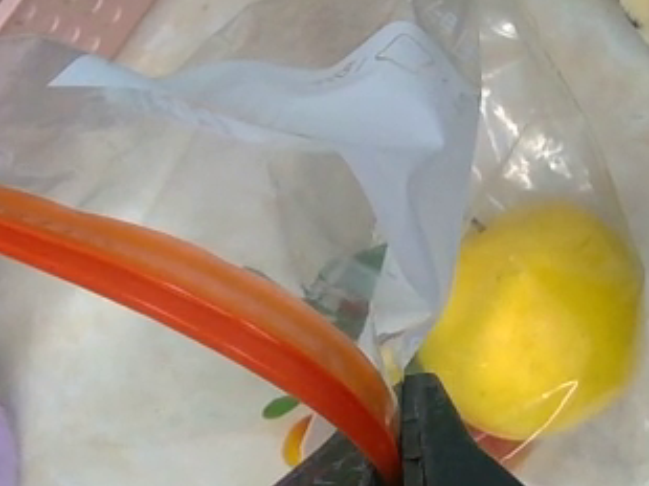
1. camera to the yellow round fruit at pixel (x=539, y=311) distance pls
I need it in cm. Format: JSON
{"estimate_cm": 25.0}
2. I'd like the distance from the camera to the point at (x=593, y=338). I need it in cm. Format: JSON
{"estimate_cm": 25.0}
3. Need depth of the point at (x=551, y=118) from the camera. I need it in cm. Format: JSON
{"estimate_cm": 31.2}
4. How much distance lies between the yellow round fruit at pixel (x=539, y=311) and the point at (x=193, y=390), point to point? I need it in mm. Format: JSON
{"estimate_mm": 165}
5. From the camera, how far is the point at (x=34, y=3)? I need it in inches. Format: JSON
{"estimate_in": 12.6}
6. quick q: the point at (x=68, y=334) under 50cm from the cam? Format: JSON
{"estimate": true}
